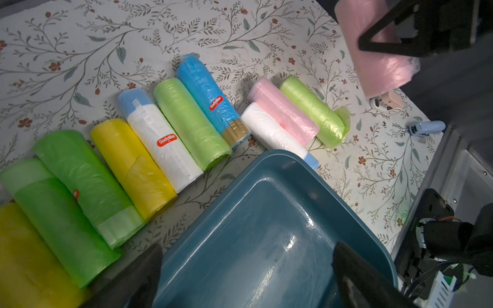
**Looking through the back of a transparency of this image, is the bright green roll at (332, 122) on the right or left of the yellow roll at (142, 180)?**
left

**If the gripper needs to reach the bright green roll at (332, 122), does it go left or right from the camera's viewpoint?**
right

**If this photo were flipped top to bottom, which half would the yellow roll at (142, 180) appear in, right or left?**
left

